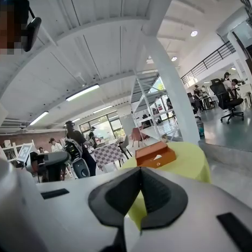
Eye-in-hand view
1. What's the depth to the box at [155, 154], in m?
approximately 0.53 m
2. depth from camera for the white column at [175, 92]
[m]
approximately 1.16 m
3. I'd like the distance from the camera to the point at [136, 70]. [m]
approximately 2.55 m
